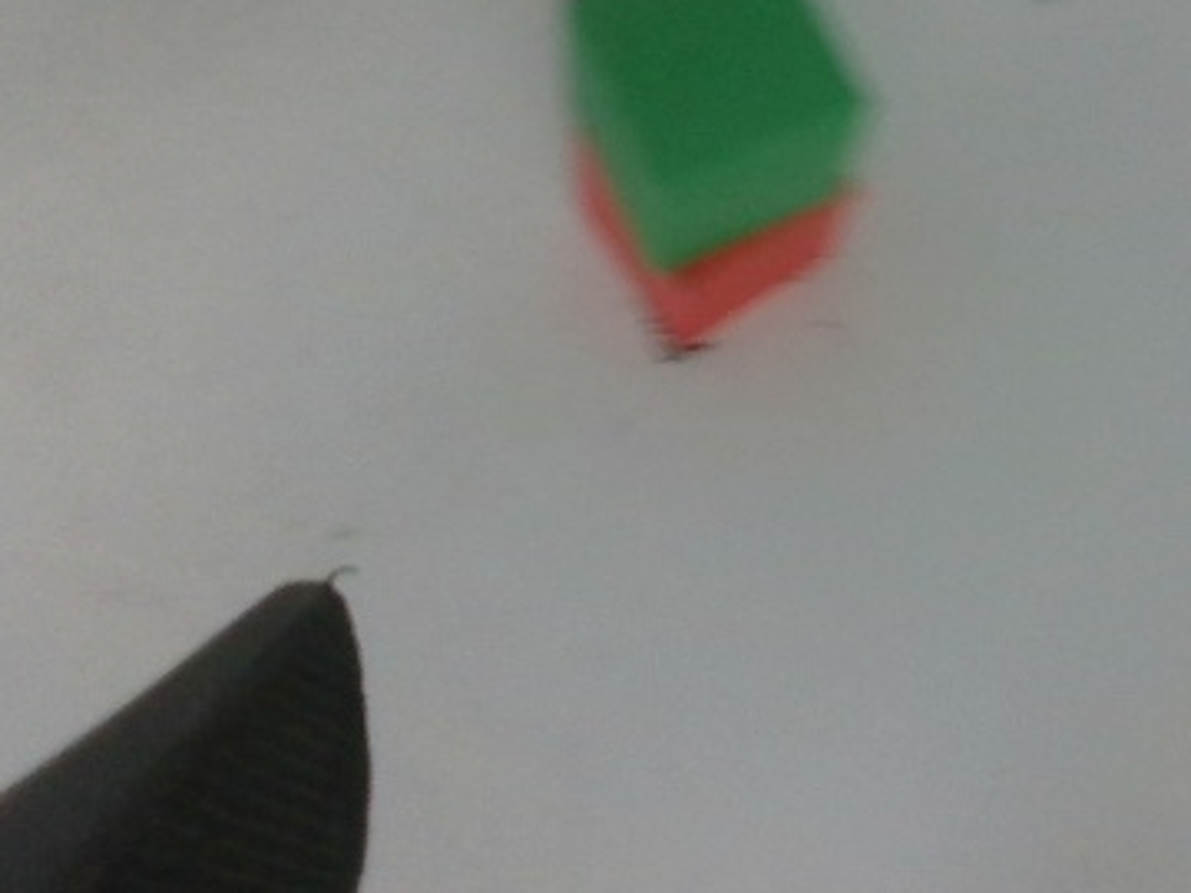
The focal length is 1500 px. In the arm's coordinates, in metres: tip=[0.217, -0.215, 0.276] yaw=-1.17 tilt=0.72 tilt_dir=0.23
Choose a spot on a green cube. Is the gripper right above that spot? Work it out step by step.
Green cube: pixel (719, 104)
Where the gripper would land: (652, 789)
Offset right in the picture ~ 0.009 m
Offset up in the picture ~ 0.135 m
Picture right, in the arm's axes = (cos(yaw), sin(yaw)) = (cos(-1.17), sin(-1.17)) = (0.390, -0.921)
Picture up, in the arm's axes = (-sin(yaw), cos(yaw)) = (0.921, 0.390)
Move = offset right * picture right + offset up * picture up = 0.009 * (0.390, -0.921) + 0.135 * (0.921, 0.390) = (0.128, 0.044) m
Target = tip + move = (0.217, -0.215) + (0.128, 0.044) = (0.345, -0.171) m
Distance to move = sqrt(0.128**2 + 0.044**2) = 0.135 m
Lined up (within 0.02 m)? 0.135 >= 0.02, so no
